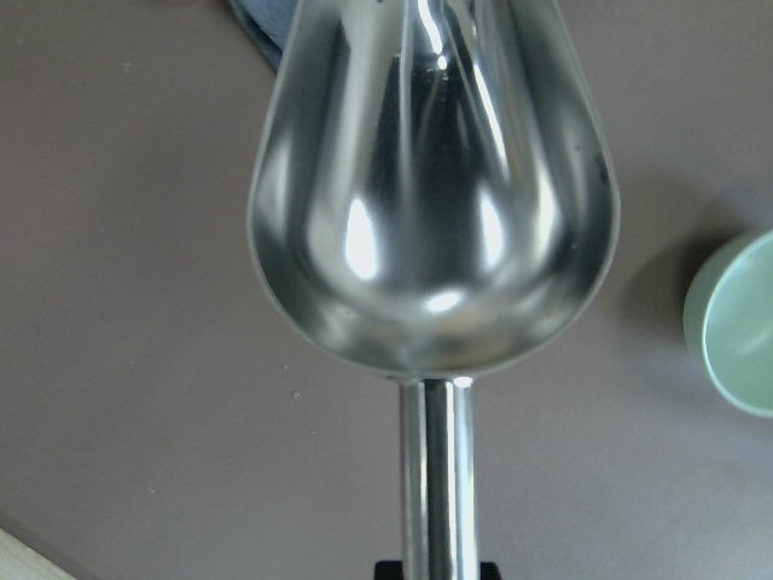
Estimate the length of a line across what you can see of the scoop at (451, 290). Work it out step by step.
Physical size ≈ 8.7 cm
Edges: (269, 290), (594, 290)
Size in pixels = 594 - 269 = 325 px
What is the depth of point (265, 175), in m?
0.145
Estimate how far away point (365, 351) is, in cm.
12.9
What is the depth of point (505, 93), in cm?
14.9
